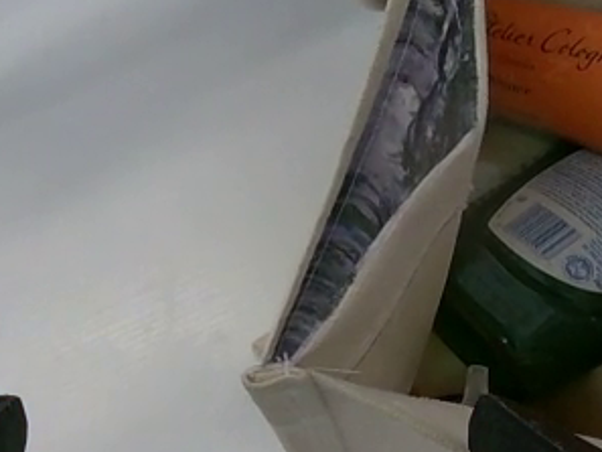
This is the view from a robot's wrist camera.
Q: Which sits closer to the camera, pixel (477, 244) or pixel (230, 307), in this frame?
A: pixel (477, 244)
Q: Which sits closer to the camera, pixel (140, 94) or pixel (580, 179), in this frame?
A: pixel (580, 179)
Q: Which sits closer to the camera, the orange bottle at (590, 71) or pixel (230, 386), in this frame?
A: the orange bottle at (590, 71)
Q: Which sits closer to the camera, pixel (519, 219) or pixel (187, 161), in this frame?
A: pixel (519, 219)
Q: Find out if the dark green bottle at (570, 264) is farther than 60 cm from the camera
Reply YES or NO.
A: NO
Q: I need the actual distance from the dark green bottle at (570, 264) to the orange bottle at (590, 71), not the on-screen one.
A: 8 cm
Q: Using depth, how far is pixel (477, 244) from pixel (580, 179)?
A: 6 cm
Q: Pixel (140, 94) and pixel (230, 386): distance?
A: 21 cm
